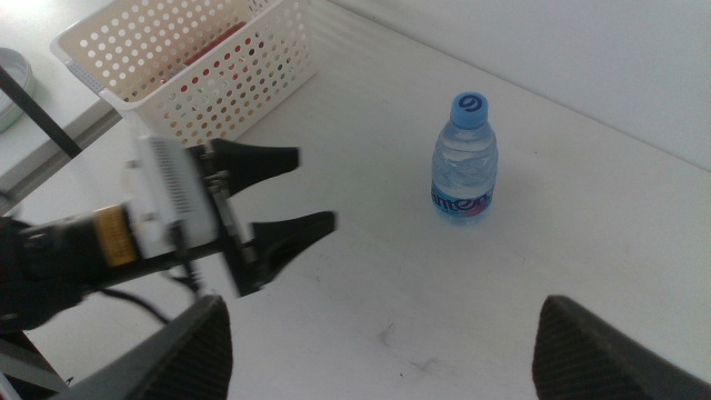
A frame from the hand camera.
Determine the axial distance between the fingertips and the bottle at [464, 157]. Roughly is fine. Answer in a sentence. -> Along the gripper's pointing direction, the bottle at [464, 157] lies ahead of the fingertips by 35 cm.
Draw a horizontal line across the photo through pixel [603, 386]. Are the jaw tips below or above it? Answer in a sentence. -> In the photo, the jaw tips are above pixel [603, 386].
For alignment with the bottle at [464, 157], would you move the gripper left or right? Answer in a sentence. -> From the hand's current position, the bottle at [464, 157] is to the right.
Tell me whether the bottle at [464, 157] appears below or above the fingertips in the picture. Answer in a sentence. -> The bottle at [464, 157] appears above the fingertips in the picture.
